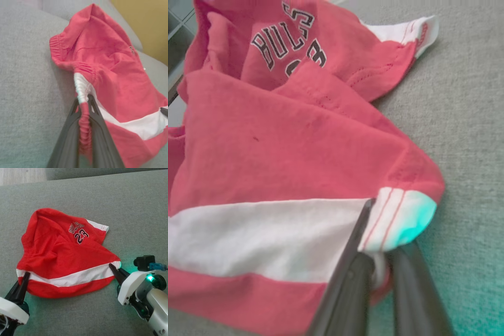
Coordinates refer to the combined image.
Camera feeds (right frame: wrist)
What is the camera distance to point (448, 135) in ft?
0.32

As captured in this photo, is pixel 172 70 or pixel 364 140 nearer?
pixel 364 140

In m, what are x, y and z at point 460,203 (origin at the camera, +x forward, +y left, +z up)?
(0.082, -0.048, -0.014)

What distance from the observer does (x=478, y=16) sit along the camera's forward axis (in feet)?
0.41

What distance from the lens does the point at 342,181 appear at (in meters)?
0.10

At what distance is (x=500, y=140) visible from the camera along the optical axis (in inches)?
3.30

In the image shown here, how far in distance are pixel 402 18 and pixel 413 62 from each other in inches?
2.59

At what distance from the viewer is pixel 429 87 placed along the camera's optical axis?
4.67 inches

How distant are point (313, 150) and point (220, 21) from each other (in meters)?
0.13

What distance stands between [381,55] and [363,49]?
0.01 m

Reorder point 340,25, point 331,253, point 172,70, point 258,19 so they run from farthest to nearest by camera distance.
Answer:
point 172,70 > point 258,19 > point 340,25 > point 331,253

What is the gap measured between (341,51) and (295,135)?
57 millimetres

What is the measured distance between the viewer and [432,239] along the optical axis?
3.24 inches

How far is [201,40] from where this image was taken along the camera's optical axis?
0.19m

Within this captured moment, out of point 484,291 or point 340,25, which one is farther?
point 340,25

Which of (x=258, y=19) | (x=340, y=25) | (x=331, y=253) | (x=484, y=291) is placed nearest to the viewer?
(x=484, y=291)

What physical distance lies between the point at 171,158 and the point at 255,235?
0.376 ft

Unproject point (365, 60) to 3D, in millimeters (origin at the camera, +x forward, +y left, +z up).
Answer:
(133, -17, 61)

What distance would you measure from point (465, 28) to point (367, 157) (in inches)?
3.99

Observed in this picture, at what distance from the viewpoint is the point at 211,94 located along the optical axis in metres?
0.14

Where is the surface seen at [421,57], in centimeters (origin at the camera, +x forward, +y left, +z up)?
(13.4, -5.1, 6.6)

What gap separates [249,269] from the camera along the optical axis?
0.355 ft

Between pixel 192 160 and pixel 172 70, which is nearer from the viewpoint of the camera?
pixel 192 160
